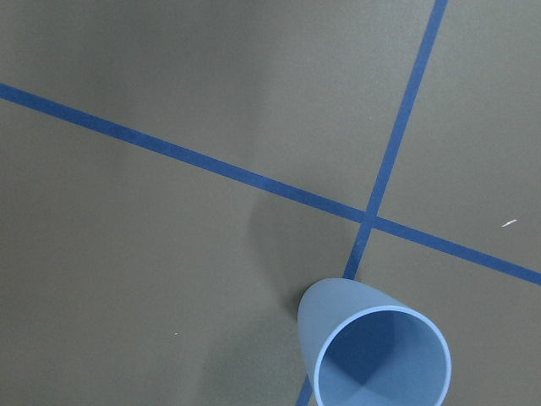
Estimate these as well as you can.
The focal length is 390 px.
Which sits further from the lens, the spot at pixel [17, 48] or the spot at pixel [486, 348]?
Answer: It would be the spot at pixel [486, 348].
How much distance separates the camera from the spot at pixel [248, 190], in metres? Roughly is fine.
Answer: 0.30 m or so.
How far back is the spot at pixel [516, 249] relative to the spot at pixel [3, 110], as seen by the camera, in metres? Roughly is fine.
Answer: That's about 0.06 m.
